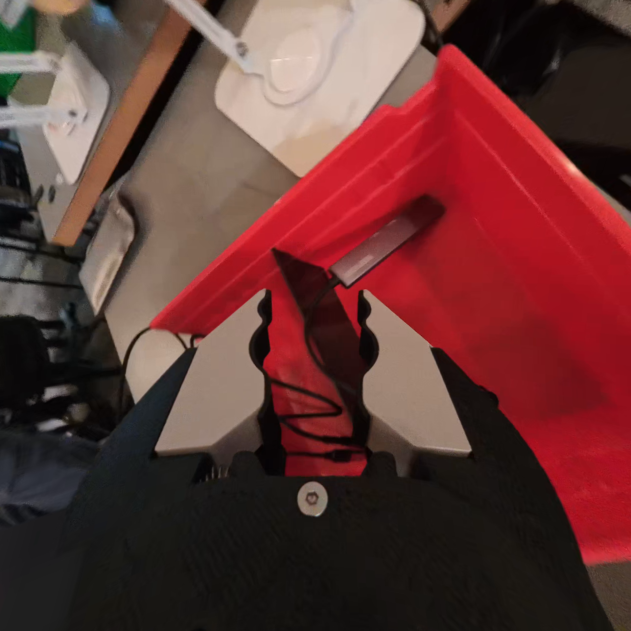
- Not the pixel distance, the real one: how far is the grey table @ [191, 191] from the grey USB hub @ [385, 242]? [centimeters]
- About 31.3 cm
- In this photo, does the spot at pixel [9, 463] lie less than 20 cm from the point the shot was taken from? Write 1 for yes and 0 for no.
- 0
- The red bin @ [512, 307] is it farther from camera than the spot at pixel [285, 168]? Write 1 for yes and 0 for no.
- 0
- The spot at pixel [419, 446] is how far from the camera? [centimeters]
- About 6.3 cm
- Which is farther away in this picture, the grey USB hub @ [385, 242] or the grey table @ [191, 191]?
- The grey table
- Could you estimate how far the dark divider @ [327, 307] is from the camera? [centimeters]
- About 22.2 cm
